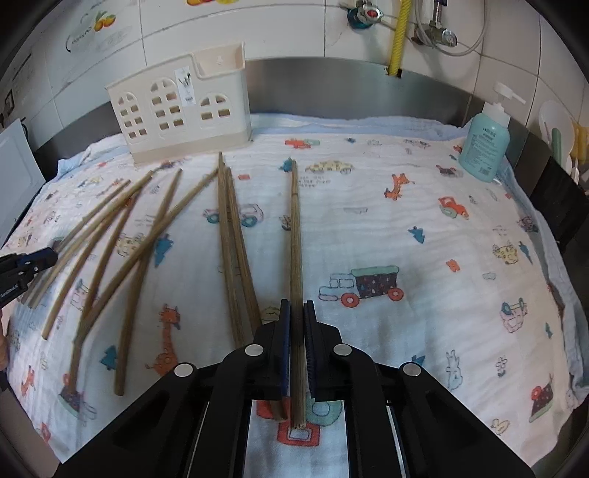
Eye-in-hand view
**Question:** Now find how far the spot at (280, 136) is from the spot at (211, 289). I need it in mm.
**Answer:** ~238 millimeters

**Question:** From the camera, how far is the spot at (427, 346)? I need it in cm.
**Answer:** ~11.2 centimeters

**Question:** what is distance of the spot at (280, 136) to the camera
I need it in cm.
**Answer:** ~28.9 centimeters

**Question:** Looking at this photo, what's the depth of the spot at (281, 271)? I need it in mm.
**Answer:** ~151 millimeters

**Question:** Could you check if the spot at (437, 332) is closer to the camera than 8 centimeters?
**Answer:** no

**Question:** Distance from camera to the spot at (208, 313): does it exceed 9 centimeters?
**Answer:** yes

